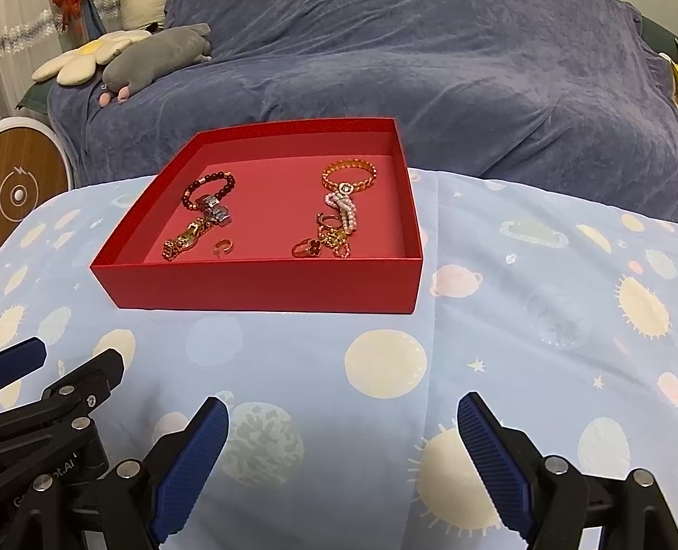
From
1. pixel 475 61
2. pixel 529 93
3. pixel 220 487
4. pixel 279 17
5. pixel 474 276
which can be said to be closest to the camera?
pixel 220 487

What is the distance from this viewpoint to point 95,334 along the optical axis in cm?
22.2

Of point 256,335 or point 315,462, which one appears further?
point 256,335

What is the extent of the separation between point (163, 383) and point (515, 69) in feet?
3.54

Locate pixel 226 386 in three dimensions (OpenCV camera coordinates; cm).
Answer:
(-6.9, 6.7, 19.2)

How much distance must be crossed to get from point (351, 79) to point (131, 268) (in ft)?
2.29

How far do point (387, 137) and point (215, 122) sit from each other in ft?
2.01

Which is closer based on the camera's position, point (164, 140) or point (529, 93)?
point (529, 93)

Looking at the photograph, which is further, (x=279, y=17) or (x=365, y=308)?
(x=279, y=17)

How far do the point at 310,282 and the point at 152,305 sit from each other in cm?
13.0

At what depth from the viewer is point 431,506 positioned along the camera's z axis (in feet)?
0.45

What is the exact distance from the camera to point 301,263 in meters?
0.19

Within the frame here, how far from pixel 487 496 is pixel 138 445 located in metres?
0.20

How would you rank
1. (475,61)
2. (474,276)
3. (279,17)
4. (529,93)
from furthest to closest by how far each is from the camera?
(279,17) > (475,61) > (529,93) > (474,276)

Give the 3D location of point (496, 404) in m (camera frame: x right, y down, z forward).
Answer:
(0.092, 0.074, 0.172)

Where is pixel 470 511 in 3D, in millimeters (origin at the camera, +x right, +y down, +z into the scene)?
(68, 118, 132)

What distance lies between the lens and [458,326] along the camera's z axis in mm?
213

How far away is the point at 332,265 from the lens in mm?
193

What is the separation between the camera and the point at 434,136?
70.9 cm

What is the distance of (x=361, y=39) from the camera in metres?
0.90

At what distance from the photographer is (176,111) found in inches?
30.71

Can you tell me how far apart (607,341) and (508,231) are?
12.8cm

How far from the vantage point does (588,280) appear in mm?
231
